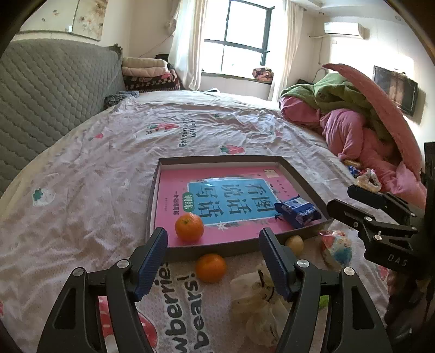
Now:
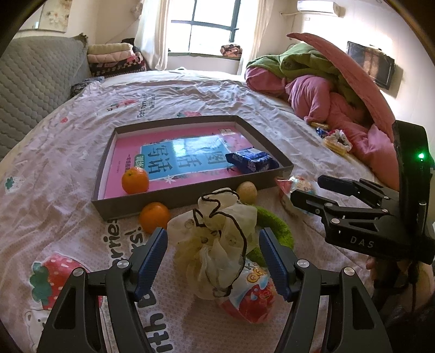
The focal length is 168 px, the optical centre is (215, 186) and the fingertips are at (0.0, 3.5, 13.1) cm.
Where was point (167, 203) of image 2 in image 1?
[222, 254]
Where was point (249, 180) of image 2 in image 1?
[298, 234]
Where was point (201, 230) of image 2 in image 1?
[263, 289]
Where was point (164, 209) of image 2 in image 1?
[221, 261]
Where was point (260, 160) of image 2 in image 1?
[307, 213]
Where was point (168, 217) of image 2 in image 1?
[226, 270]
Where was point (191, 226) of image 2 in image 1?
[257, 287]
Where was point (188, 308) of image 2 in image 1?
[237, 348]
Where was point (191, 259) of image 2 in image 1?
[251, 312]
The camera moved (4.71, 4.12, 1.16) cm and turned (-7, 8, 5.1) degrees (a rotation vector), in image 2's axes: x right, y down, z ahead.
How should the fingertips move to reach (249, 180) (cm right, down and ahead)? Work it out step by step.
Same point in image 1: (298, 234)
Lens distortion: too large to triangulate
Depth by eye ~ 23.2 cm
Right of the camera = (x - centre x) * depth / focal length = (249 - 215) * 23.2 / 168 = 4.7 cm
Down from the camera = (y - centre y) * depth / focal length = (180 - 186) * 23.2 / 168 = -0.8 cm
Offset = (right, down, depth) - fingertips = (4.7, -0.8, 23.2) - (0.0, 3.5, 13.1) = (4.7, -4.3, 10.1) cm
Between the fingers? no
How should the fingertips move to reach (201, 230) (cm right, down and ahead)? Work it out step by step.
Same point in image 1: (263, 289)
Lens distortion: too large to triangulate
Depth by eye ~ 13.0 cm
Right of the camera = (x - centre x) * depth / focal length = (201 - 215) * 13.0 / 168 = -1.1 cm
Down from the camera = (y - centre y) * depth / focal length = (230 - 186) * 13.0 / 168 = 3.4 cm
Offset = (right, down, depth) - fingertips = (-1.1, 3.4, 13.0) - (0.0, 3.5, 13.1) = (-1.1, -0.1, -0.1) cm
Between the fingers? yes
